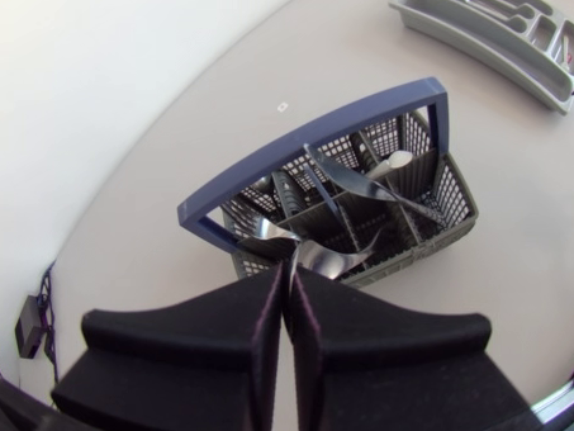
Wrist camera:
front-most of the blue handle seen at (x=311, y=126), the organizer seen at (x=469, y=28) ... The blue handle.
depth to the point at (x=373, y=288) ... 32.9 centimetres.
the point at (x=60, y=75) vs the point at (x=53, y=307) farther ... The point at (x=53, y=307).
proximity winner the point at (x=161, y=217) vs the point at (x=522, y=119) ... The point at (x=522, y=119).
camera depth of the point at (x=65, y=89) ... 41.3 centimetres.
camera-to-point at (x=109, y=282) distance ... 51.1 centimetres.
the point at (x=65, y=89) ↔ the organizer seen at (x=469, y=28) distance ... 79.3 centimetres.
